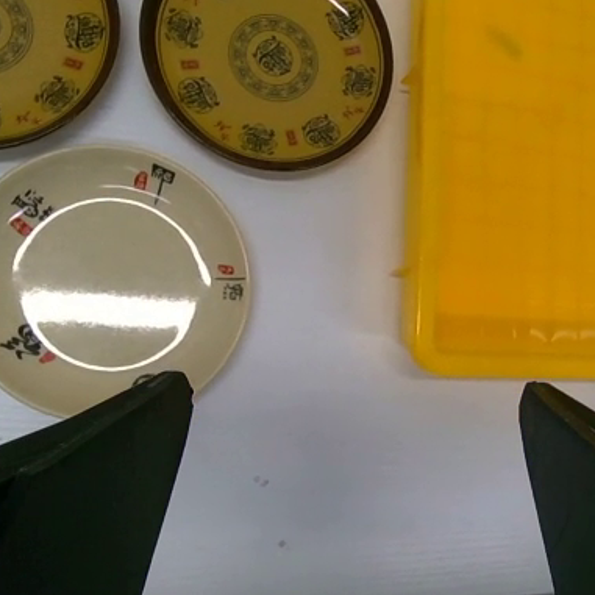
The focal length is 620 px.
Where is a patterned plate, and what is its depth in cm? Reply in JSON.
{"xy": [267, 49], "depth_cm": 37.7}
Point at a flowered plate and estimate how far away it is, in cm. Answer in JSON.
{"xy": [100, 272], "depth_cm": 34.4}
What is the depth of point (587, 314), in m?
0.44
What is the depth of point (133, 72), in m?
0.35
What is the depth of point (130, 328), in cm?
34.8
